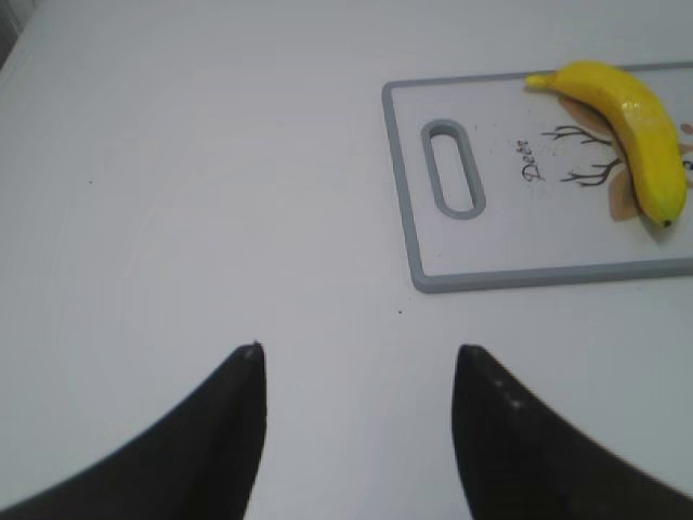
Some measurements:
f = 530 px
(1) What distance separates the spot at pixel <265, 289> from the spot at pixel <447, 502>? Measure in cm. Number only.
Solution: 18.2
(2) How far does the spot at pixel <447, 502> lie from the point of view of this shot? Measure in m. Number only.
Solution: 0.302
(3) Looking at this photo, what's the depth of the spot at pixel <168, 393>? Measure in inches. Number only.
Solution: 13.5
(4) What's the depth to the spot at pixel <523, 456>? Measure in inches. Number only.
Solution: 3.0
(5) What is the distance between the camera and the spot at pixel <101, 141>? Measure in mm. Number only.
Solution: 481
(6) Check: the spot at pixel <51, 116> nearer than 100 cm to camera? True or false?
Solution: True.
